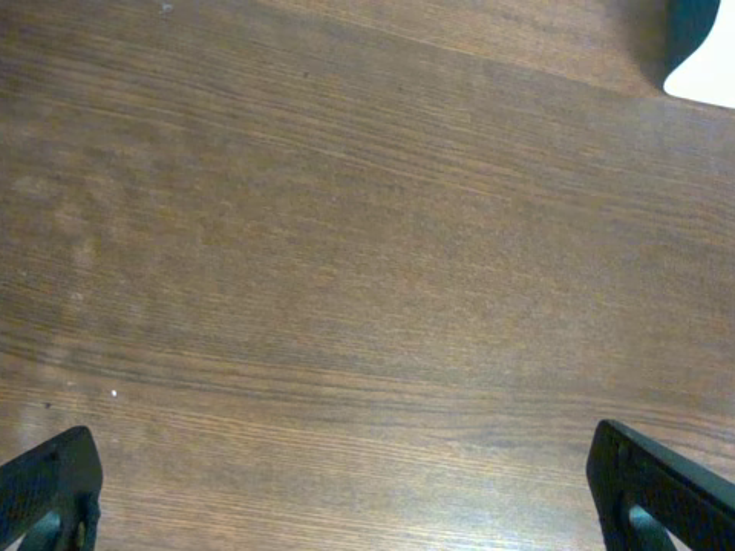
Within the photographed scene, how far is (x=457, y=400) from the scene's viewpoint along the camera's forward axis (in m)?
0.331

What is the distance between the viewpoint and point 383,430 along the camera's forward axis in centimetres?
31.9

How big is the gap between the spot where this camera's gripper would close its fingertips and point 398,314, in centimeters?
23.9

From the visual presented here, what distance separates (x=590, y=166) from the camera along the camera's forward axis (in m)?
0.378

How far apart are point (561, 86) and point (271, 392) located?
0.310m

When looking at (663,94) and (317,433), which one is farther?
(663,94)

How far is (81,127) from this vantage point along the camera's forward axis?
31.3 centimetres

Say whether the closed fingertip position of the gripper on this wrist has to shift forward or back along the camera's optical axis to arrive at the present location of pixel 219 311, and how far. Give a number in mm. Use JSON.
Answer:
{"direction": "forward", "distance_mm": 216}

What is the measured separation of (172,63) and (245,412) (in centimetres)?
23.7

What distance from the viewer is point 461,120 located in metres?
0.364

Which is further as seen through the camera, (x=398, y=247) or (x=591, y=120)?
(x=591, y=120)

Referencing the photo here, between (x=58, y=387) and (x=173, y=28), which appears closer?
(x=58, y=387)

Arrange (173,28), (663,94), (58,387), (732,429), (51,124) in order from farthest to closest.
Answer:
(663,94), (732,429), (173,28), (51,124), (58,387)

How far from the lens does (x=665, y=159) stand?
391mm

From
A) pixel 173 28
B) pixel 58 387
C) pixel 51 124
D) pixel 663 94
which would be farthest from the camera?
pixel 663 94

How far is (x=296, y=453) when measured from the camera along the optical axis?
306 mm

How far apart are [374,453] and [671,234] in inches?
10.81

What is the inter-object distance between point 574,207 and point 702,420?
0.580 ft

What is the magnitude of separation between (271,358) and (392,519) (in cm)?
12.6

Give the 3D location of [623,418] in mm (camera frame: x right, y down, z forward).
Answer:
(178, 100, 351)

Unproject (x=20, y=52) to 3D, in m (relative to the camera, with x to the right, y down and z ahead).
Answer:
(-0.226, -0.146, 0.313)

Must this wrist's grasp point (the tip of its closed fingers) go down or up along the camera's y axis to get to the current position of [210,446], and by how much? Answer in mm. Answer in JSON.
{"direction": "down", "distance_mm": 70}

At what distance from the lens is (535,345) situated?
34.7 centimetres

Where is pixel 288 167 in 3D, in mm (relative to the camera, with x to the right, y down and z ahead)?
(-53, -73, 334)

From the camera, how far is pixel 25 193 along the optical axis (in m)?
0.300

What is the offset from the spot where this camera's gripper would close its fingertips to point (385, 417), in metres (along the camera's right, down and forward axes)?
(0.016, 0.057, 0.225)

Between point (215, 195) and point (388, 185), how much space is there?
0.383ft
